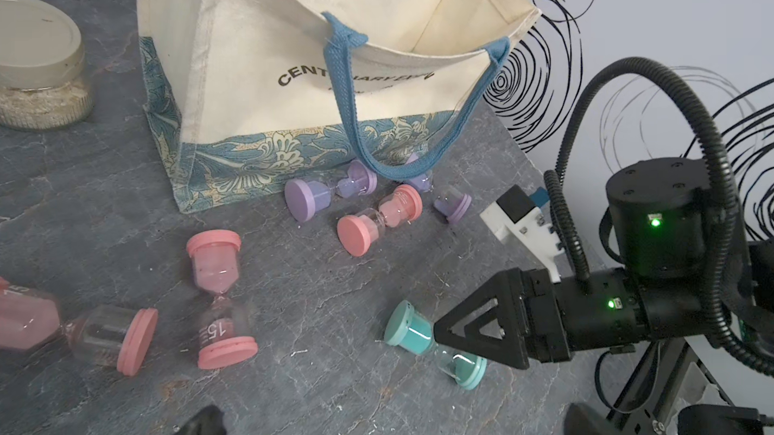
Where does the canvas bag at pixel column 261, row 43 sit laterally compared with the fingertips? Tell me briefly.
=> Close to 4 in to the left.
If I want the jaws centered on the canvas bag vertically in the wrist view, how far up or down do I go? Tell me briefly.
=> 3 in up in the tool frame.
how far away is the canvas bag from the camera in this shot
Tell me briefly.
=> 10 in, roughly.
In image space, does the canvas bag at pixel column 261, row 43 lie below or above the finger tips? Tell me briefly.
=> The canvas bag at pixel column 261, row 43 appears above the finger tips in the picture.
